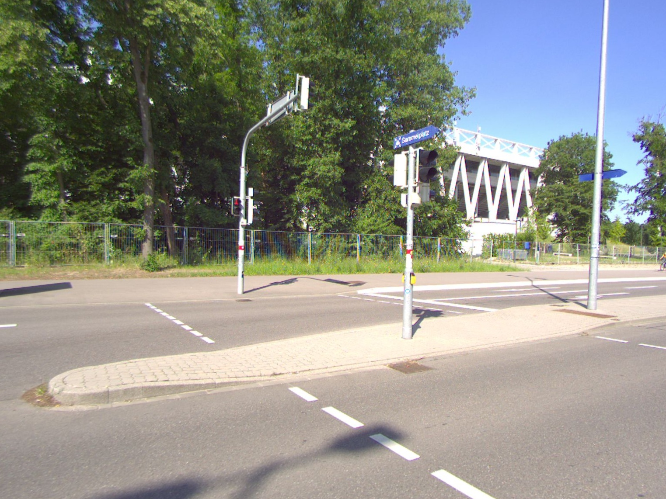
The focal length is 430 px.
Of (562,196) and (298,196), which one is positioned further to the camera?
(562,196)

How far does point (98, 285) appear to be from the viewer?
13.7 metres

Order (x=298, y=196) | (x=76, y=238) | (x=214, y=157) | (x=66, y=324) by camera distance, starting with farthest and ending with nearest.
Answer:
1. (x=298, y=196)
2. (x=214, y=157)
3. (x=76, y=238)
4. (x=66, y=324)

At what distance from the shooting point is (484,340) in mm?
7348

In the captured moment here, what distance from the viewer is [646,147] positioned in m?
64.1

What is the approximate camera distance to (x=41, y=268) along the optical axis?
16.5 metres

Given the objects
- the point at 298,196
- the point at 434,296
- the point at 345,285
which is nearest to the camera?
the point at 434,296

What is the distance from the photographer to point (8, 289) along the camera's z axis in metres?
12.1

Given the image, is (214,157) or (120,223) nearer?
(120,223)

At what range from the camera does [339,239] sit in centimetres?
2675

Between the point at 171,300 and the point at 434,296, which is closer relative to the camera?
the point at 171,300

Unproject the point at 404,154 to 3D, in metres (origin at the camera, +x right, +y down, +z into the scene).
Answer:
(1.25, -1.60, 7.58)

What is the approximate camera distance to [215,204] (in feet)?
81.3

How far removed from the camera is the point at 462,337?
24.3 ft

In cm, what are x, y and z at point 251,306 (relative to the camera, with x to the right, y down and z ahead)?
(-209, 140, 1092)

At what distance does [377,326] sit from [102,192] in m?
18.0

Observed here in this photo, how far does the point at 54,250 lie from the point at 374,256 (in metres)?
15.8

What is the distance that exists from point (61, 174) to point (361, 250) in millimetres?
16933

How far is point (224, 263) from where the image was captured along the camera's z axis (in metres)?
21.6

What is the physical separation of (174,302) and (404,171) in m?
7.30

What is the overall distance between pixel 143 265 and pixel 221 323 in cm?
1117

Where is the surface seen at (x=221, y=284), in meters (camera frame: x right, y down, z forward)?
(-4.08, 1.23, 15.54)

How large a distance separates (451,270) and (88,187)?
1965cm
